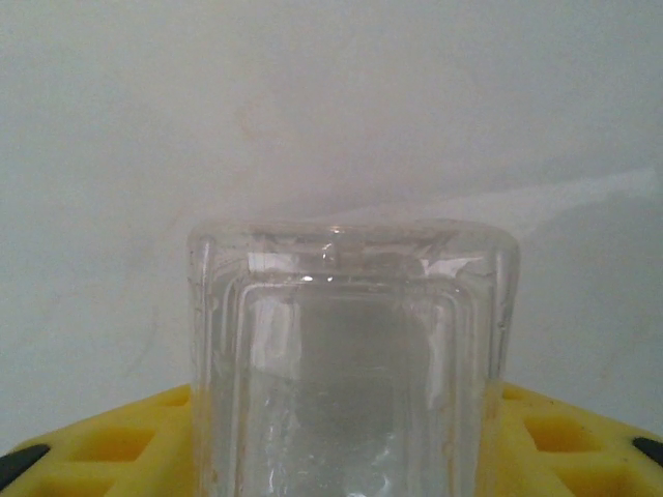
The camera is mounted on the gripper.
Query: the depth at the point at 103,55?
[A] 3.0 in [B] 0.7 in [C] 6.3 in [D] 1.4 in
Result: [C]
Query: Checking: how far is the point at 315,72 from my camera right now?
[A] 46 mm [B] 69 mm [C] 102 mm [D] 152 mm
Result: [D]
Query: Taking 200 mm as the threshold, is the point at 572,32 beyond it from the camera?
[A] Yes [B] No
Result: [B]
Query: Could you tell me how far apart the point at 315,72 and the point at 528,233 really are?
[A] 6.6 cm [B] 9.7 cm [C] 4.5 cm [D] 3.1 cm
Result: [B]
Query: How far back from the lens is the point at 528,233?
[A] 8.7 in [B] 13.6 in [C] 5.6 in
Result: [C]
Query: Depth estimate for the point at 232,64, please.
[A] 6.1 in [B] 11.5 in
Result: [A]
